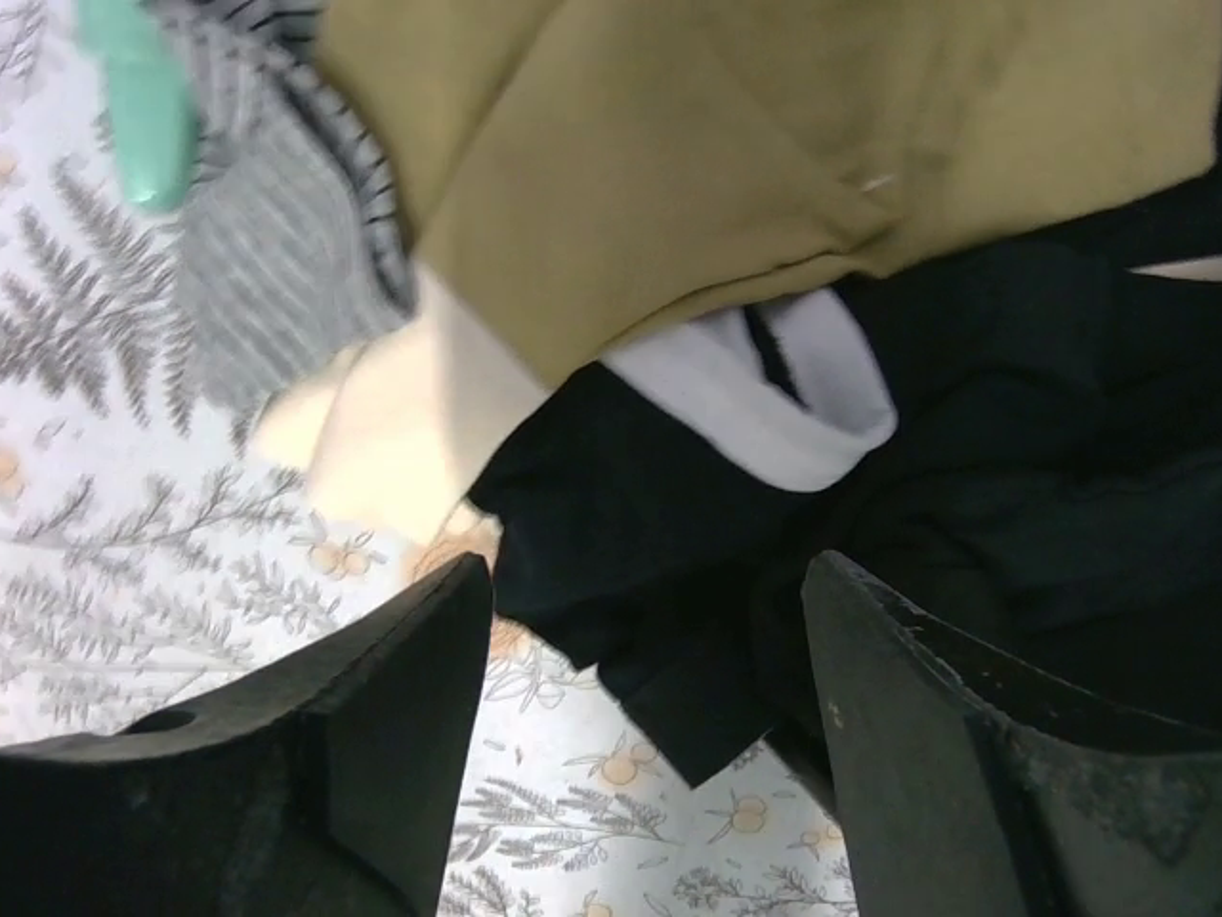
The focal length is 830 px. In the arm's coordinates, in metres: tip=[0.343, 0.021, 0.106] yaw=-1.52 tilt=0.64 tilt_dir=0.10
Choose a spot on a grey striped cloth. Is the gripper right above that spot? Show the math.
Grey striped cloth: at (283, 230)
Where the gripper would land: (654, 507)
Error right in the image ≈ -0.086 m
Error up in the image ≈ 0.061 m
Image right, in the arm's axes = (cos(yaw), sin(yaw)) = (cos(-1.52), sin(-1.52)) = (0.051, -0.999)
Image up, in the arm's axes = (-sin(yaw), cos(yaw)) = (0.999, 0.051)
Move = error right × image right + error up × image up = -0.086 × (0.051, -0.999) + 0.061 × (0.999, 0.051) = (0.057, 0.089) m
Target = tip + move = (0.343, 0.021) + (0.057, 0.089) = (0.400, 0.110) m
Length of the move = √(0.057² + 0.089²) = 0.106 m
Lined up (within 0.02 m)? 0.106 ≥ 0.02, so no
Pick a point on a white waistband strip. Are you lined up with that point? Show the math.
White waistband strip: at (770, 411)
Where the gripper would land: (654, 507)
Error right in the image ≈ 0.024 m
Error up in the image ≈ 0.023 m
Image right, in the arm's axes = (cos(yaw), sin(yaw)) = (cos(-1.52), sin(-1.52)) = (0.051, -0.999)
Image up, in the arm's axes = (-sin(yaw), cos(yaw)) = (0.999, 0.051)
Move = error right × image right + error up × image up = 0.024 × (0.051, -0.999) + 0.023 × (0.999, 0.051) = (0.024, -0.023) m
Target = tip + move = (0.343, 0.021) + (0.024, -0.023) = (0.367, -0.002) m
Length of the move = √(0.024² + (-0.023)²) = 0.033 m
Lined up (within 0.02 m)? 0.033 ≥ 0.02, so no
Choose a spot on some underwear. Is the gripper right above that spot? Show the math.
Underwear: at (674, 507)
Where the gripper would land: (654, 507)
Error right in the image ≈ 0.004 m
Error up in the image ≈ 0.000 m
Image right, in the arm's axes = (cos(yaw), sin(yaw)) = (cos(-1.52), sin(-1.52)) = (0.051, -0.999)
Image up, in the arm's axes = (-sin(yaw), cos(yaw)) = (0.999, 0.051)
Move = error right × image right + error up × image up = 0.004 × (0.051, -0.999) + 0.000 × (0.999, 0.051) = (0.000, -0.004) m
Target = tip + move = (0.343, 0.021) + (0.000, -0.004) = (0.343, 0.017) m
Length of the move = √(0.000² + (-0.004)²) = 0.004 m
Lined up (within 0.02 m)? 0.004 < 0.02, so yes
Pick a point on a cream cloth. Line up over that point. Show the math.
Cream cloth: at (388, 421)
Where the gripper would land: (654, 507)
Error right in the image ≈ -0.065 m
Error up in the image ≈ 0.016 m
Image right, in the arm's axes = (cos(yaw), sin(yaw)) = (cos(-1.52), sin(-1.52)) = (0.051, -0.999)
Image up, in the arm's axes = (-sin(yaw), cos(yaw)) = (0.999, 0.051)
Move = error right × image right + error up × image up = -0.065 × (0.051, -0.999) + 0.016 × (0.999, 0.051) = (0.013, 0.066) m
Target = tip + move = (0.343, 0.021) + (0.013, 0.066) = (0.356, 0.087) m
Length of the move = √(0.013² + 0.066²) = 0.067 m
Lined up already (within 0.02 m)? 0.067 ≥ 0.02, so no
